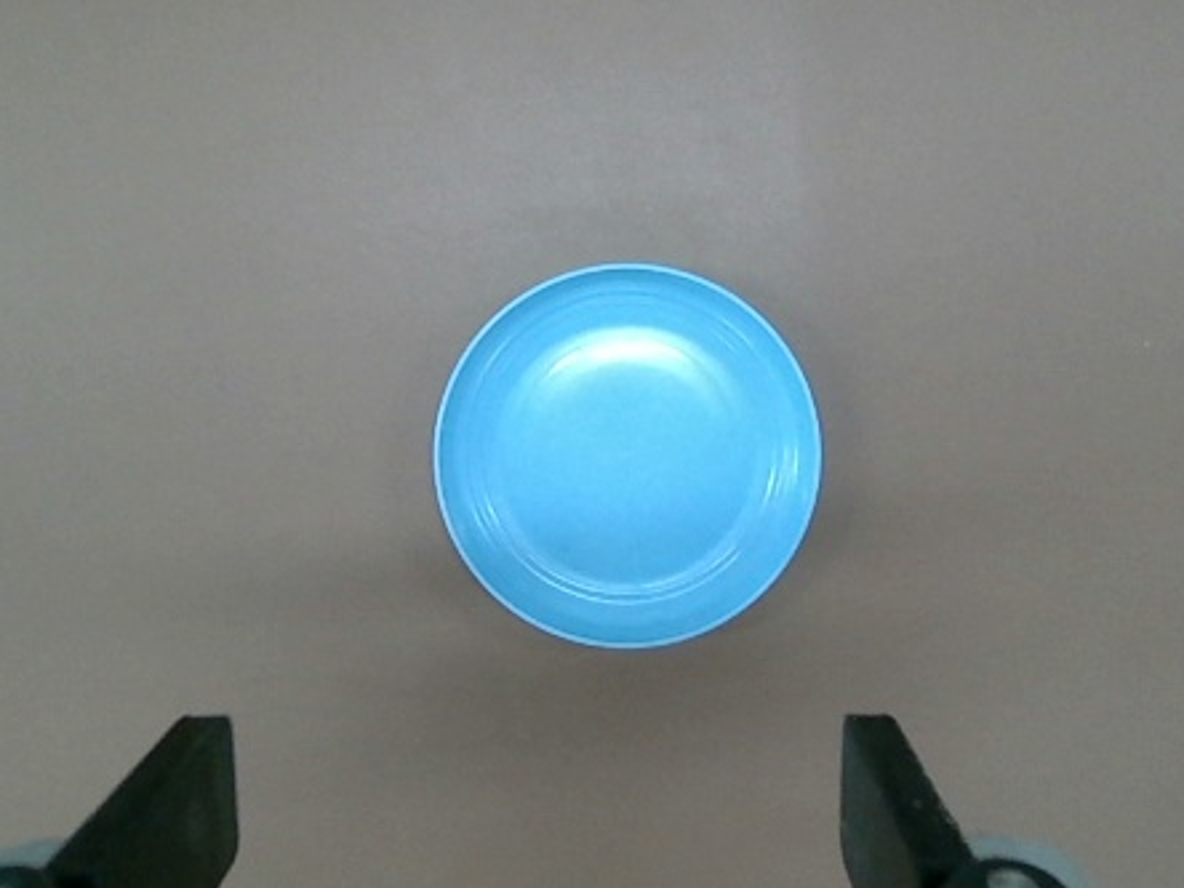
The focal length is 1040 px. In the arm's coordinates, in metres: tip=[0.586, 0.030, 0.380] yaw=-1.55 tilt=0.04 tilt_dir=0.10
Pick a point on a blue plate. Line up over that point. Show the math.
Blue plate: pixel (630, 441)
Going straight down, the gripper lands at: (590, 433)
Offset right in the image ~ 0.021 m
Offset up in the image ~ -0.004 m
Image right, in the arm's axes = (cos(yaw), sin(yaw)) = (cos(-1.55), sin(-1.55)) = (0.021, -1.000)
Image up, in the arm's axes = (-sin(yaw), cos(yaw)) = (1.000, 0.021)
Move = offset right * image right + offset up * image up = 0.021 * (0.021, -1.000) + (-0.004) * (1.000, 0.021) = (-0.004, -0.021) m
Target = tip + move = (0.586, 0.030) + (-0.004, -0.021) = (0.582, 0.009) m
Distance to move = sqrt((-0.004)**2 + (-0.021)**2) = 0.021 m
Already lined up (within 0.02 m)? 0.021 >= 0.02, so no
